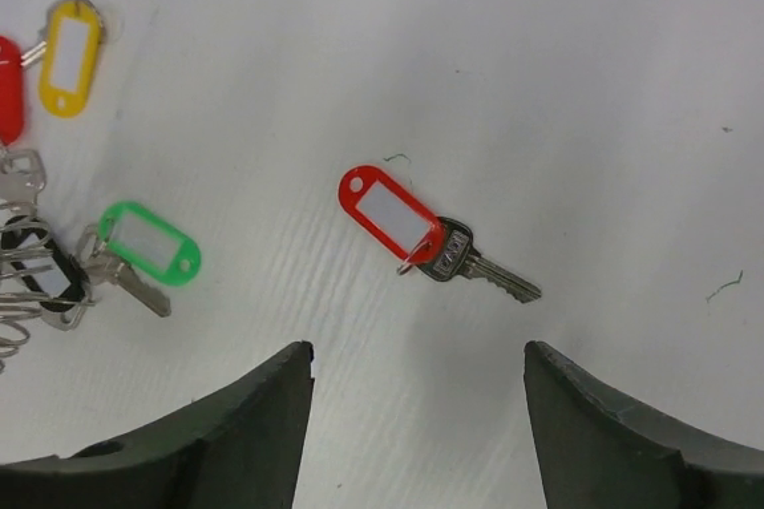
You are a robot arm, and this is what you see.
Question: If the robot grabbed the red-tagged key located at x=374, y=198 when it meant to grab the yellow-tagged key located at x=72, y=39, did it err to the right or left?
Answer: right

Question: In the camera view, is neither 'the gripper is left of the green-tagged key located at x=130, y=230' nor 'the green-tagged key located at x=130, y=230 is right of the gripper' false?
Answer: no

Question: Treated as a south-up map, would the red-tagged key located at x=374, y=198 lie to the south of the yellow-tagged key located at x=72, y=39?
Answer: no

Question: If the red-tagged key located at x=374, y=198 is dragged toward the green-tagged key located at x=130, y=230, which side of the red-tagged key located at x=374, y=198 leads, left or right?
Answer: left

